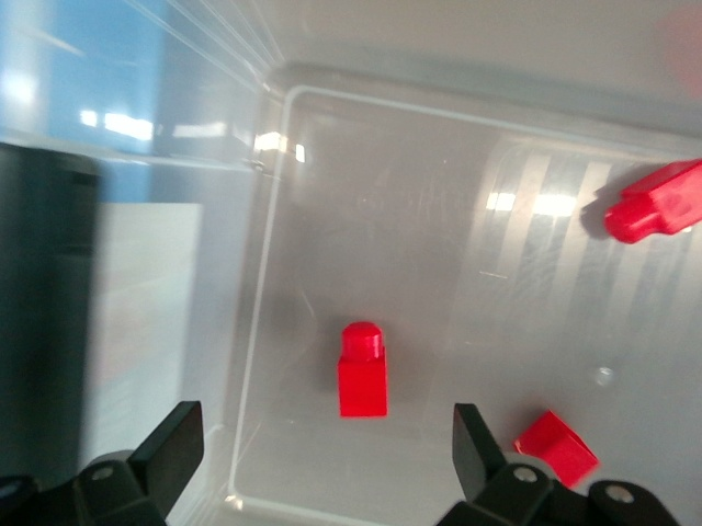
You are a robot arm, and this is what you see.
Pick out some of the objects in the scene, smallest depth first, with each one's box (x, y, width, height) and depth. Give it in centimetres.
red plastic block: [604, 159, 98, 84], 25.1 cm
red plastic block: [338, 322, 50, 96], 26.6 cm
red plastic block: [513, 411, 87, 77], 28.3 cm
clear plastic bin: [0, 0, 702, 526], 28.9 cm

